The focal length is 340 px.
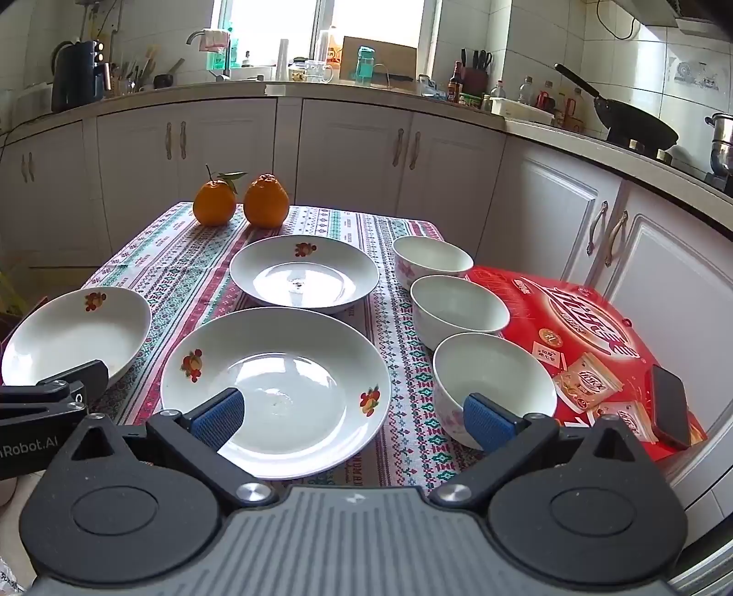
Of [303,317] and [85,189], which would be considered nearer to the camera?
[303,317]

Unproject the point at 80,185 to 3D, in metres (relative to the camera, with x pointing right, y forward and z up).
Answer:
(-1.137, 0.998, 0.535)

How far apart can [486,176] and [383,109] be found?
0.47 metres

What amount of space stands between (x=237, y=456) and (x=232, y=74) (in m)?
1.66

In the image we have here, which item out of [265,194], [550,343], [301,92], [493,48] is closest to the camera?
[550,343]

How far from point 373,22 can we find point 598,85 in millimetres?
1111

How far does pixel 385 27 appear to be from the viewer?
1.23 meters

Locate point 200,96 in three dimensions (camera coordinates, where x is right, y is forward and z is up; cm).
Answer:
(-52.0, 89.0, 73.6)

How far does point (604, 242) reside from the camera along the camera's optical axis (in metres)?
0.64

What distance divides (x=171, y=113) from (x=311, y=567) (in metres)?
1.32

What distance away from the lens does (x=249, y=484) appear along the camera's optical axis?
57 millimetres

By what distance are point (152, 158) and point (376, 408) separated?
4.127 feet

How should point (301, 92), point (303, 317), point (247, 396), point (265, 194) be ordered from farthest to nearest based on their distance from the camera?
point (301, 92) → point (265, 194) → point (303, 317) → point (247, 396)

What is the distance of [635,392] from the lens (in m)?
0.34

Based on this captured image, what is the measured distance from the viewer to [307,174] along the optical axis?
3.691 ft

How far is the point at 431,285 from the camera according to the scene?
0.38 m

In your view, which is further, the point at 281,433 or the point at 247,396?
the point at 247,396

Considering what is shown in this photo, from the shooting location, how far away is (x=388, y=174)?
114.7 cm

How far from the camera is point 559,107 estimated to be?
111.7 cm

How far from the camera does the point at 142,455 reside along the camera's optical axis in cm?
7.3

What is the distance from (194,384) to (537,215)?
40.69 inches

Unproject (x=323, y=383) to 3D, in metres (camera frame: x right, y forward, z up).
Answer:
(-0.026, 0.286, -0.059)
